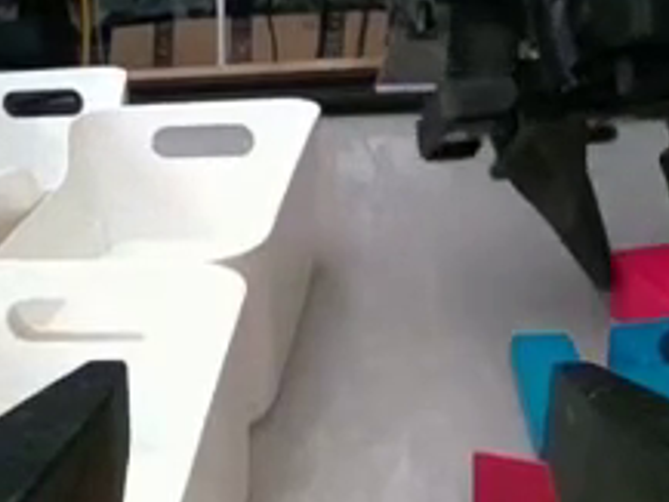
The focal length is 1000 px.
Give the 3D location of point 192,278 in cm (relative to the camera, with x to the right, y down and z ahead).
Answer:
(-5.1, 1.0, 35.4)

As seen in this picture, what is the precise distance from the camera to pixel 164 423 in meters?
0.381

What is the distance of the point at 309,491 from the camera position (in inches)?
14.52

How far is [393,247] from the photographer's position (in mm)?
546

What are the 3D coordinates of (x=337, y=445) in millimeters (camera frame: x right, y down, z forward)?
(0, 76, 393)

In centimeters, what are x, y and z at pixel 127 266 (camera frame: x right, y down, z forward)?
(-7.6, 0.6, 36.1)

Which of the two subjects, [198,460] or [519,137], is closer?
[198,460]

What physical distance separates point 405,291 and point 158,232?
0.504ft

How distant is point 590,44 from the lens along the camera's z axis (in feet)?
1.424

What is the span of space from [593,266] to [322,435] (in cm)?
14.7

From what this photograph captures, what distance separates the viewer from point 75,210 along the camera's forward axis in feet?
1.732

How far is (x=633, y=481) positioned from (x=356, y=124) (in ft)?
2.128

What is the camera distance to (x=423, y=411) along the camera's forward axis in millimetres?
409

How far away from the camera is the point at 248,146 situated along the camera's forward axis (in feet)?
1.791

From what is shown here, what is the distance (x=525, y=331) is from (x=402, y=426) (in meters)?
0.090

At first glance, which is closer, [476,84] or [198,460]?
[198,460]

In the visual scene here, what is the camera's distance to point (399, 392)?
424mm

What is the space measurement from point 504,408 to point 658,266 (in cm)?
9.5

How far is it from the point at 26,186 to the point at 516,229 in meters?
0.260

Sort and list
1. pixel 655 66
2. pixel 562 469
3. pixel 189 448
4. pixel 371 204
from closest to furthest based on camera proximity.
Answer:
pixel 562 469, pixel 189 448, pixel 655 66, pixel 371 204

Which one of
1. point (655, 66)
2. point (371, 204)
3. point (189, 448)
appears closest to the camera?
point (189, 448)

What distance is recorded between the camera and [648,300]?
1.375ft

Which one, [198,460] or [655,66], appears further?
[655,66]
